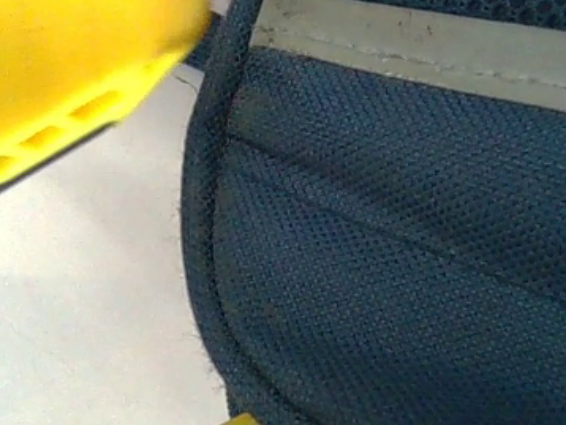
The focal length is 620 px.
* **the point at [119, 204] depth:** 27.8 cm
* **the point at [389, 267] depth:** 7.6 cm
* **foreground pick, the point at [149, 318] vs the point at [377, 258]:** the point at [377, 258]
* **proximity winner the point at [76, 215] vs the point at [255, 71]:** the point at [255, 71]
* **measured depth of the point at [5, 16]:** 10.7 cm
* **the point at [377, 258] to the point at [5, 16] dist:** 7.7 cm
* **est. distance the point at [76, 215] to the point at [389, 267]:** 24.4 cm
